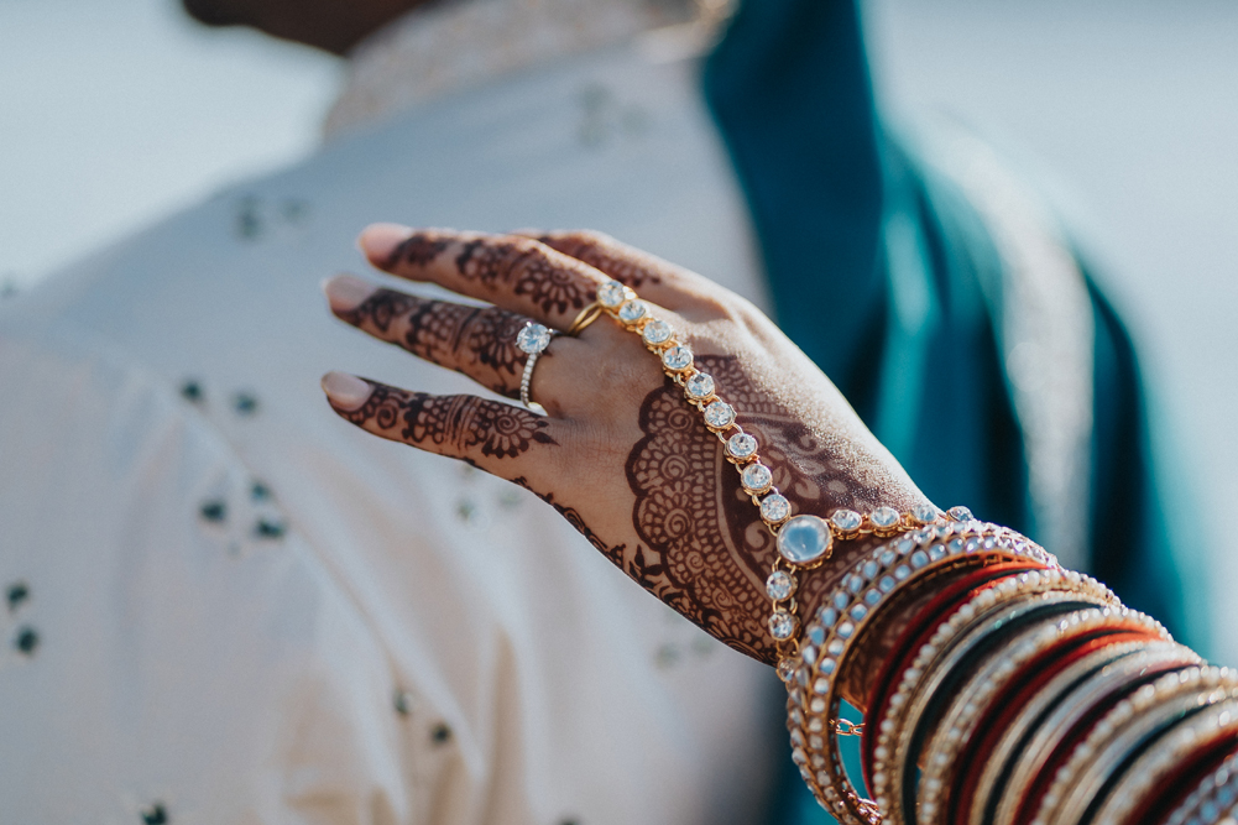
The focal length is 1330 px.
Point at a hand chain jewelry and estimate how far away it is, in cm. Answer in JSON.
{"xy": [758, 479], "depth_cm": 34.9}
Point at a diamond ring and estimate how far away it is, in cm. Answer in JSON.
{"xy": [533, 349], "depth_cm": 36.3}
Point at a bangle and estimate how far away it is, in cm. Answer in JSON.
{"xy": [850, 628], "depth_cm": 32.8}
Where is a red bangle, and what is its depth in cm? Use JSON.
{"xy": [923, 636], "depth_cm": 32.9}
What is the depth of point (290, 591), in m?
0.436
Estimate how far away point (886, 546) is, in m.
0.336
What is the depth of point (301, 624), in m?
0.429
